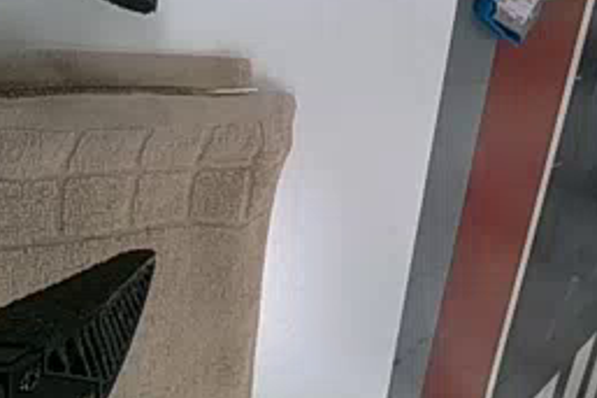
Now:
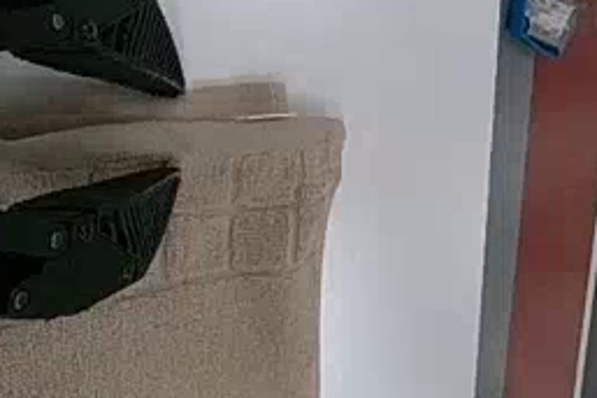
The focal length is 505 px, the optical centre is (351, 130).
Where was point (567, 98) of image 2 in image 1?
[524, 85]
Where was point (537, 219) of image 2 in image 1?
[481, 197]
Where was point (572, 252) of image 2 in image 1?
[510, 230]
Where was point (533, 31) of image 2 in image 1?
[498, 16]
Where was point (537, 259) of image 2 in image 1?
[476, 234]
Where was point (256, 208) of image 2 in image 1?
[217, 168]
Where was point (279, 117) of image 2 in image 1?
[243, 92]
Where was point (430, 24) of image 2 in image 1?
[391, 13]
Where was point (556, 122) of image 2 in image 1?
[510, 106]
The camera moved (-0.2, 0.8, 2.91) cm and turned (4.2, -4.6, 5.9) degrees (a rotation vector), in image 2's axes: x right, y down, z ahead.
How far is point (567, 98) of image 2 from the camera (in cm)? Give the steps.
Same point in image 1: (524, 85)
Lens distortion: small
Corrected for the turn = (524, 85) rotated by (-4.2, 4.6, -5.9) degrees = (566, 101)
Parallax in y = 101 - 98 = 3 px, too small to triangulate
Depth by eye: about 228.9 cm
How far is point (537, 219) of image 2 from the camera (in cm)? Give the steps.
Same point in image 1: (481, 197)
Lens distortion: small
Corrected for the turn = (481, 197) rotated by (-4.2, 4.6, -5.9) degrees = (535, 221)
Parallax in x = 535 - 537 = -2 px, too small to triangulate
Depth by eye: about 227.0 cm
